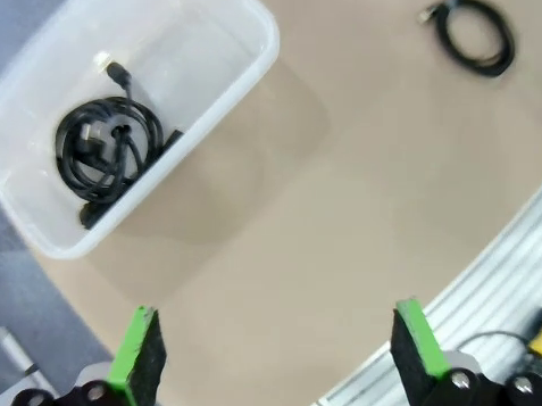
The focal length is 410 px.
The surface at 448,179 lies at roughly 19 in from the camera.
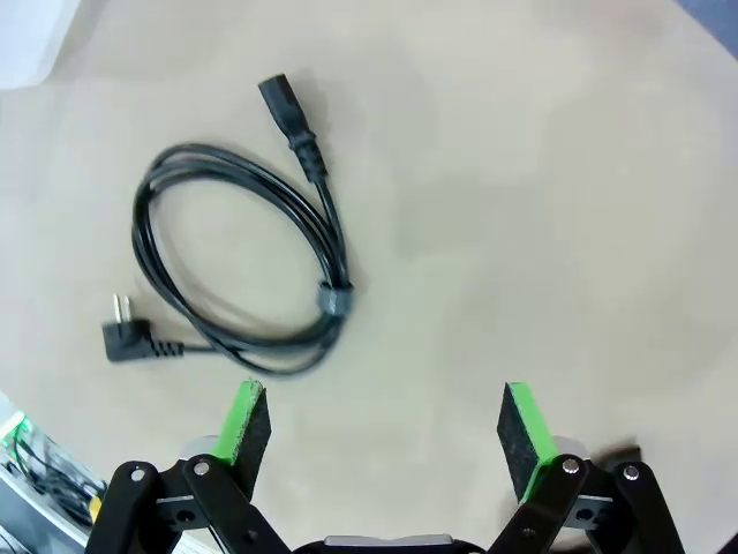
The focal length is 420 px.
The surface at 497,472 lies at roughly 11 in from the camera.
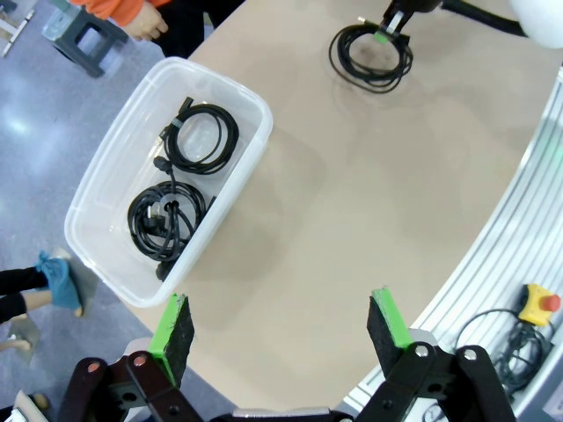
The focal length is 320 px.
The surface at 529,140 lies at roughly 18 in from the camera.
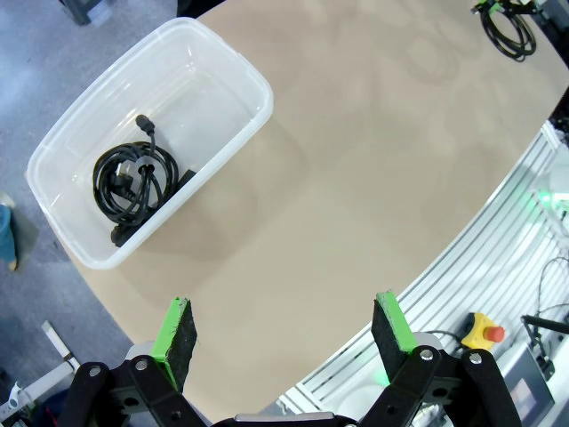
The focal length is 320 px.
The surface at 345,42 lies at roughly 20 in from the camera.
